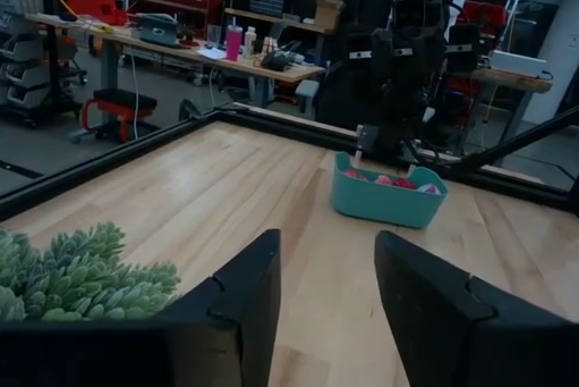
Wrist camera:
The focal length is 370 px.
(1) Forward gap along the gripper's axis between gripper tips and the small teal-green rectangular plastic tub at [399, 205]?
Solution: Around 35.1 cm to go.
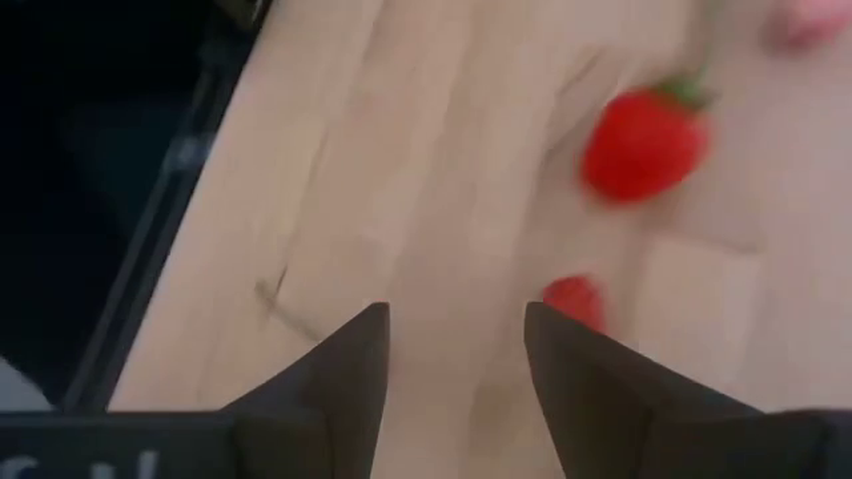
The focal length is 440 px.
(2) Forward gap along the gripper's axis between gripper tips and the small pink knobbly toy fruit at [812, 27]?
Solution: Around 9.4 cm to go.
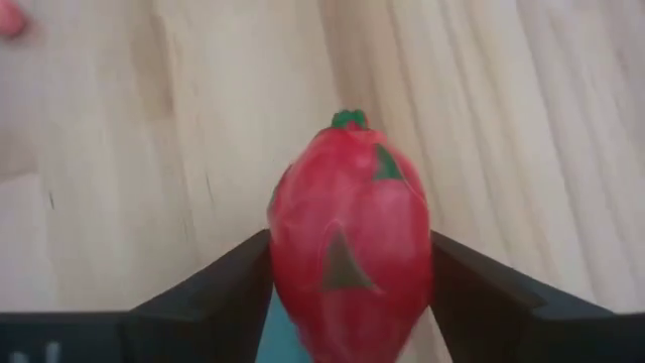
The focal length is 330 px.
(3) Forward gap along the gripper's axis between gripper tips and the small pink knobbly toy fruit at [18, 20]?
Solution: Around 13.8 cm to go.
